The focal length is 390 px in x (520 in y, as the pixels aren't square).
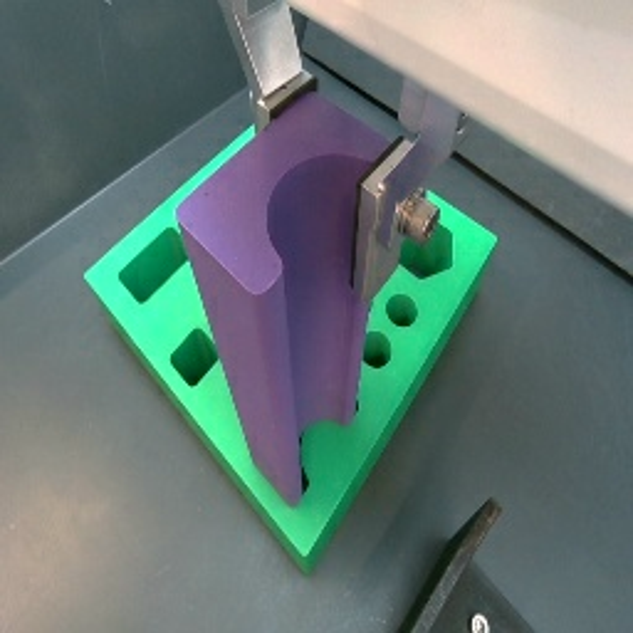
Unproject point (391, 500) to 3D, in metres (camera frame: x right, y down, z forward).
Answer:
(0.057, 0.095, 0.265)

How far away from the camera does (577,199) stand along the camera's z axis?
13.78 inches

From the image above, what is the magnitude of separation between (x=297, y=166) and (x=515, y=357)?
26.7cm

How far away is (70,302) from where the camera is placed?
1.136ft

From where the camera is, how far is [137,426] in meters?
0.29

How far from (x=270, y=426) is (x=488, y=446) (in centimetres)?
19.8

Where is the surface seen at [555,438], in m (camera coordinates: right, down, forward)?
(0.180, 0.068, 0.281)

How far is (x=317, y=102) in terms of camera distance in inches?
4.89

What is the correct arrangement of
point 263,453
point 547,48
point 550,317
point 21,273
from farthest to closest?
point 21,273 → point 550,317 → point 263,453 → point 547,48

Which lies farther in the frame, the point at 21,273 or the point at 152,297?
the point at 21,273

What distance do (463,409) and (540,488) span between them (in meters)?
0.06

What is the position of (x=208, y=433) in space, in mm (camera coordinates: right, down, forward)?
(-62, 54, 237)

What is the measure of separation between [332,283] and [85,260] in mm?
313

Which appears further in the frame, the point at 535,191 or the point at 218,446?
the point at 535,191

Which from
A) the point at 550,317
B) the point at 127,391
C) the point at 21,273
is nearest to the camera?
the point at 127,391

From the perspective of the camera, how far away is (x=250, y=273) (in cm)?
9.9

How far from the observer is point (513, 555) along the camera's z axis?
24.8 cm

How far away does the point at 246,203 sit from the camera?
0.357 feet

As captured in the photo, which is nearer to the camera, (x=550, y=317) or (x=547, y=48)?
(x=547, y=48)

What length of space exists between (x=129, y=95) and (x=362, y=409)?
1.141 ft

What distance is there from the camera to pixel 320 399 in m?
0.22

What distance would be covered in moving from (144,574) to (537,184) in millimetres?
413

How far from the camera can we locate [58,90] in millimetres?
357
